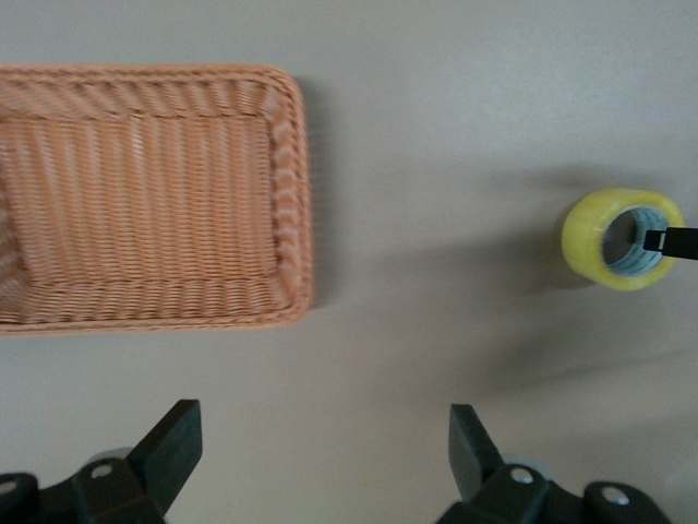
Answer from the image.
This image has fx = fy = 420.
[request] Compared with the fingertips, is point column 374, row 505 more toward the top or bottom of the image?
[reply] Bottom.
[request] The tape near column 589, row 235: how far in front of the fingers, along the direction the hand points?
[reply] Around 28.7 centimetres.
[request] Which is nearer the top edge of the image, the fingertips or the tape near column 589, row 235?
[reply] The tape near column 589, row 235.
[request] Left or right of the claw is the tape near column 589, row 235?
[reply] Right.
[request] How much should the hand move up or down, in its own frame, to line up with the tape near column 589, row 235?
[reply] 7.1 centimetres up.
